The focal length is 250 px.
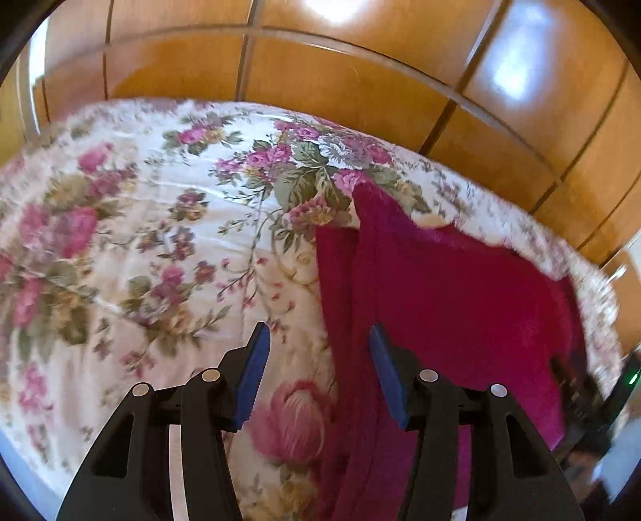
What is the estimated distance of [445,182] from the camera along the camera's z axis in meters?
0.337

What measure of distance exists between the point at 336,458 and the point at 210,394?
0.310 feet

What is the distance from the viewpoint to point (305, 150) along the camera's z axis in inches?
10.88

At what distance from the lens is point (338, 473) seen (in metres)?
0.107

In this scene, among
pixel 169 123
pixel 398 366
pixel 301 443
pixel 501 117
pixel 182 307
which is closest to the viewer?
pixel 398 366

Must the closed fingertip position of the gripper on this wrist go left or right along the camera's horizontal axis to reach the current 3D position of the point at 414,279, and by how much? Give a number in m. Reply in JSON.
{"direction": "right", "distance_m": 0.075}

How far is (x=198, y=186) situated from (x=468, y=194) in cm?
38.7

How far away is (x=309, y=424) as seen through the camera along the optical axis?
127mm

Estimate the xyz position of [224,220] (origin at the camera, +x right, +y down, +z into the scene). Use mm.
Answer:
(-81, -41, 198)

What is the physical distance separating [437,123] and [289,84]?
29.1 cm

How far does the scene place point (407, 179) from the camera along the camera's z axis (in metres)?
0.303

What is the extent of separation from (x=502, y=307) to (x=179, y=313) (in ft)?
0.927

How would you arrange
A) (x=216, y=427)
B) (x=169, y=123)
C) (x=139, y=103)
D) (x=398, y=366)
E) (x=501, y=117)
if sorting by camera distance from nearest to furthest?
(x=216, y=427) < (x=398, y=366) < (x=169, y=123) < (x=139, y=103) < (x=501, y=117)

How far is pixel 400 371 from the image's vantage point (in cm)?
8.3

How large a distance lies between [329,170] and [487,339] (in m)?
0.241

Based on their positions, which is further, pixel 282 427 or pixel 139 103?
pixel 139 103

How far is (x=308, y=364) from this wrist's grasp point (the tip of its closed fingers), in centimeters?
3.5

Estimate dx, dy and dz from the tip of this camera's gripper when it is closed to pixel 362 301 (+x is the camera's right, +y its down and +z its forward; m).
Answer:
(0.029, -0.012, 0.034)

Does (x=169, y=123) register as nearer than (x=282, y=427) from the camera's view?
No

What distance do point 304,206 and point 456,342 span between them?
183 mm

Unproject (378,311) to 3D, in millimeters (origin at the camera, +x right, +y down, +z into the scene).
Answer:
(40, 30, 164)

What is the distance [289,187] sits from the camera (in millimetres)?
239

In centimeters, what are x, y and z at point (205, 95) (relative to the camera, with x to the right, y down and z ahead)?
(-23.2, -35.1, 37.1)

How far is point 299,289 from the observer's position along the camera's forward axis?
183mm

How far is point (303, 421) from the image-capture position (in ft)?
0.417

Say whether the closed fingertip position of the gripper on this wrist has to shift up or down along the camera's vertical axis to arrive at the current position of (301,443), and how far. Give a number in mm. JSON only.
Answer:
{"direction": "down", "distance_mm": 68}

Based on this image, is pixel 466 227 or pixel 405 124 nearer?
pixel 466 227
